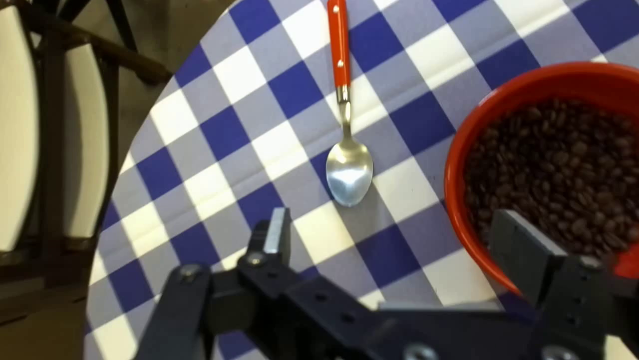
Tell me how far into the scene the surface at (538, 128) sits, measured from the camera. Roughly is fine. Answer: Looks like 0.27 m.
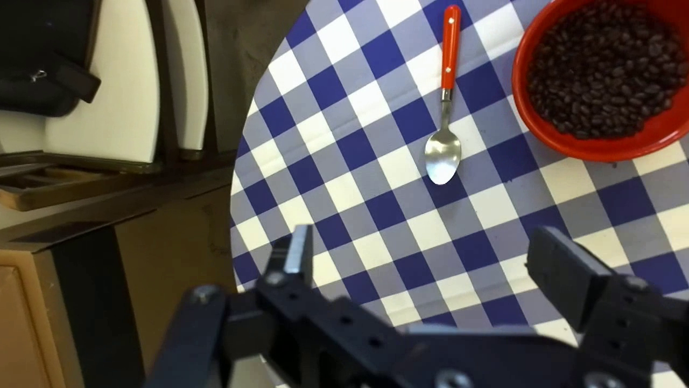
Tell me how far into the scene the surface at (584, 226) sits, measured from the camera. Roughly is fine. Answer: Looks like 0.43 m.
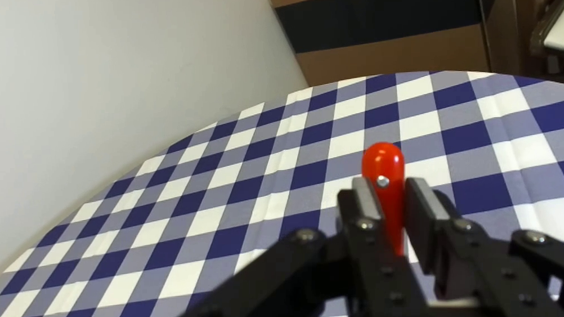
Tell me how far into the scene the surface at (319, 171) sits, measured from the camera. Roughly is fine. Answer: Looks like 0.48 m.
